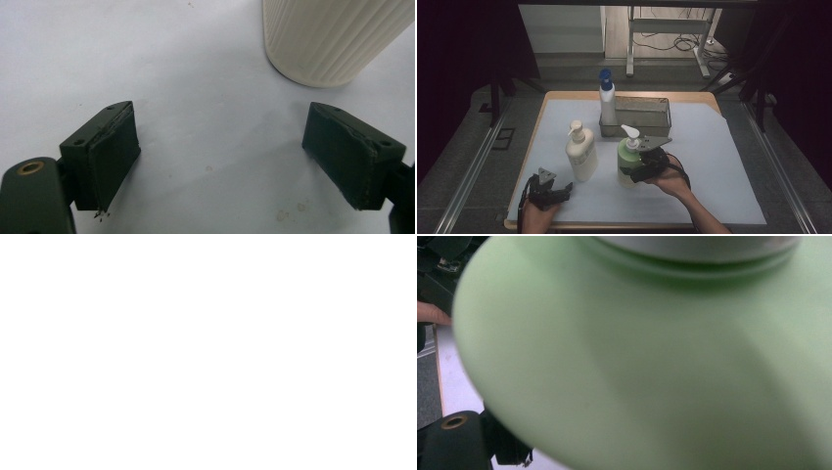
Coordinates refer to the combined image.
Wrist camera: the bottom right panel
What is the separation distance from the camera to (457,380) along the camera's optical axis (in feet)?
0.753

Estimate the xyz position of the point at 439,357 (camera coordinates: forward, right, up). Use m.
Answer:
(0.248, -0.217, -0.006)

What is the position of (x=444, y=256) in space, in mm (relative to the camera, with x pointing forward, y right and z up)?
(207, -176, 94)

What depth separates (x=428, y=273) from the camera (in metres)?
0.199

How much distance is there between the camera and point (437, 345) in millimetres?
258

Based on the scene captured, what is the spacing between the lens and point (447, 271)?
214mm

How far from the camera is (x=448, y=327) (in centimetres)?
27.3

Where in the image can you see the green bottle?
(637, 372)

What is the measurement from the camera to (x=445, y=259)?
0.211 metres

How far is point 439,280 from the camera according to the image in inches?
8.07

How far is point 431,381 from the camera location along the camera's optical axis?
1.013 m
